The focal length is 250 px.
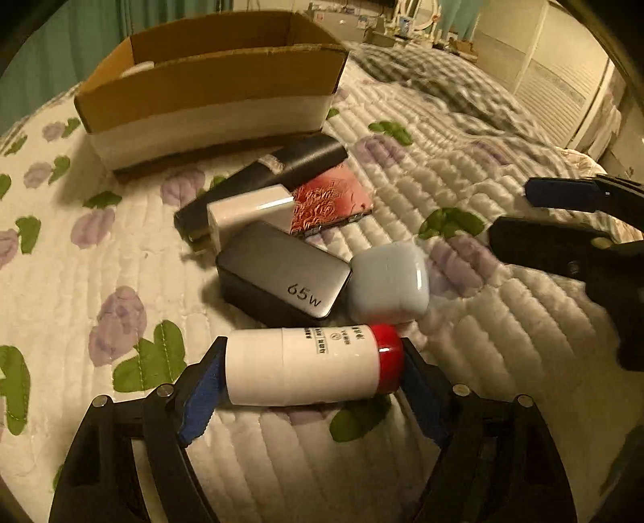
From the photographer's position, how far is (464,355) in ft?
0.301

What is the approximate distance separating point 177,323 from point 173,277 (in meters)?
0.031

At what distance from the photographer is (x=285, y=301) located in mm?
112

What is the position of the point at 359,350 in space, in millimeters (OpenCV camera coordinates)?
(19, 30, 97)

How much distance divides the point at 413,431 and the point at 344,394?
0.143 ft

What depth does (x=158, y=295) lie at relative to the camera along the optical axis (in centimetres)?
12.0

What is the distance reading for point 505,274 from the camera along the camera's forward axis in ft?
0.309

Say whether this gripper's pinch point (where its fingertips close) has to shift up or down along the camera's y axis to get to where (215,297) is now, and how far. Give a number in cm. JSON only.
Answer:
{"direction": "up", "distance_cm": 2.2}

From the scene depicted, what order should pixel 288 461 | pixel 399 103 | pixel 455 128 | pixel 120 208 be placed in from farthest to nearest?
pixel 399 103
pixel 455 128
pixel 120 208
pixel 288 461

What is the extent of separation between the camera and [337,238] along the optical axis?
17.6 cm

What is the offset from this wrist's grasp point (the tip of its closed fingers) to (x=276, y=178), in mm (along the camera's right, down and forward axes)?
(-25, -105, 38)

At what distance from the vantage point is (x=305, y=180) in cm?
18.5

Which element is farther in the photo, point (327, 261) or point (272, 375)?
point (327, 261)

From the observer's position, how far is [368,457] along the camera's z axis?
0.088m

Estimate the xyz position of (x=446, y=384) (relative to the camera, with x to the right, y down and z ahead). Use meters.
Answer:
(0.048, 0.039, 0.074)

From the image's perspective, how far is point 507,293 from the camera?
8.8cm

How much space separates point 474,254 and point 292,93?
0.575 ft

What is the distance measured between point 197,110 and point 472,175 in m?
0.203

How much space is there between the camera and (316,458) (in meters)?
0.087

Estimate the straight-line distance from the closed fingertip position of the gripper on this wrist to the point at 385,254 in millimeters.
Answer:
62

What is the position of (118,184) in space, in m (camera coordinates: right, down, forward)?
(-0.181, -0.085, 0.167)

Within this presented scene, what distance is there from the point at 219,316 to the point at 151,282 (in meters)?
0.047

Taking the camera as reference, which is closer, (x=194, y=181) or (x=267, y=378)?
(x=267, y=378)

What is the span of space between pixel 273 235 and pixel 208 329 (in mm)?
62

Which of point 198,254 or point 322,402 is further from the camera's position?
point 198,254

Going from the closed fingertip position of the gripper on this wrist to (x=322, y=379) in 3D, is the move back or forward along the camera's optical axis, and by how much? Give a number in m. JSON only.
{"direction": "back", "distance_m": 0.039}

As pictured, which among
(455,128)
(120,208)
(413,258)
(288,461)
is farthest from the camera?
(455,128)
